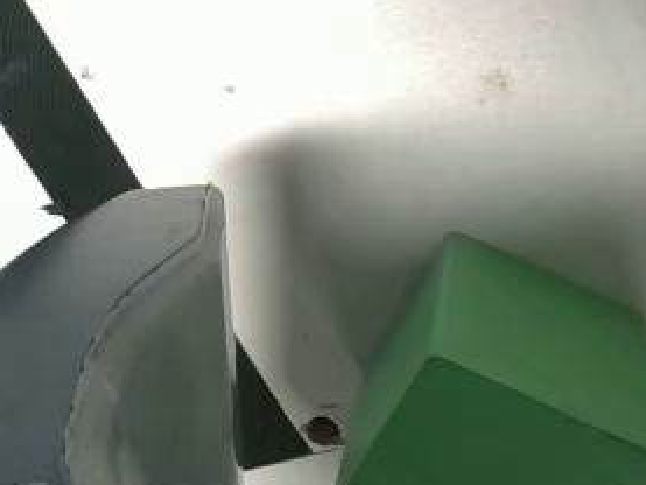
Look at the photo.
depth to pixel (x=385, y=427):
142 millimeters
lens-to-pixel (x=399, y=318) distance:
177 millimeters
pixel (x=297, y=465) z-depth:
202 millimeters
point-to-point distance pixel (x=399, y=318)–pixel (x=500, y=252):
23 millimeters
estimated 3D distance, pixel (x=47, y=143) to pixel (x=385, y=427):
86 millimeters
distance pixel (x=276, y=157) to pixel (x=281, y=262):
22 millimeters
